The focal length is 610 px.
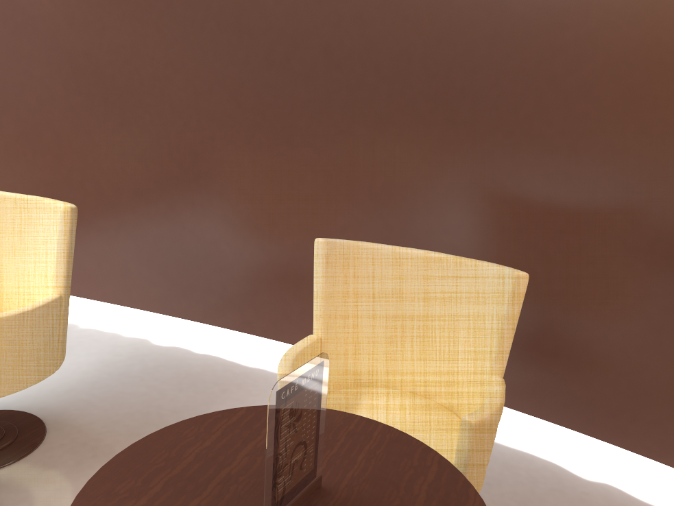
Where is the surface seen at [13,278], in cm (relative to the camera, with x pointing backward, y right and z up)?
(-268, -142, -11)

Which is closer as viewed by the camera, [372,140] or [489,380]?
[489,380]

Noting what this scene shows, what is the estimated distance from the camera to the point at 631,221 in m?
2.45

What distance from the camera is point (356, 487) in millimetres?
1354

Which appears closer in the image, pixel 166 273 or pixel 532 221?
pixel 532 221

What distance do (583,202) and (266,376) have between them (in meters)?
1.82

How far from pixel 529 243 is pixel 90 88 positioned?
259 centimetres

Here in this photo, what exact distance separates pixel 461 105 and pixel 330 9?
31.5 inches

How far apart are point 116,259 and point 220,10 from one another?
1619 millimetres

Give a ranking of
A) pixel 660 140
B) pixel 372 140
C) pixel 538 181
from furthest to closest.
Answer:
pixel 372 140, pixel 538 181, pixel 660 140

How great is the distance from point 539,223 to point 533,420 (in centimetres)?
99

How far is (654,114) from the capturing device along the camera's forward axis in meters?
2.34

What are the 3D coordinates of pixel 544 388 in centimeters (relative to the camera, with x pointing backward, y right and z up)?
(-280, 95, -62)

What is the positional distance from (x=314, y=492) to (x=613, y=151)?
6.11ft

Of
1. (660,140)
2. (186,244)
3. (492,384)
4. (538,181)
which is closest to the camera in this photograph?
(492,384)

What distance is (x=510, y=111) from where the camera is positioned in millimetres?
2634

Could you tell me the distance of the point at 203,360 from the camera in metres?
3.40

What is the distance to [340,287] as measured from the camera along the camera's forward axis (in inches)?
85.5

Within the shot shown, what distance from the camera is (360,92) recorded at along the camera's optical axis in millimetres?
2946

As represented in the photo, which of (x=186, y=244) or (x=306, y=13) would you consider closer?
(x=306, y=13)

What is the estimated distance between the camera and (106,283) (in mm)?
3829

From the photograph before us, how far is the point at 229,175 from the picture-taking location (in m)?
3.35

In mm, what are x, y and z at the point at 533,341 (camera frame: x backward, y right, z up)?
(-2779, 900, -403)
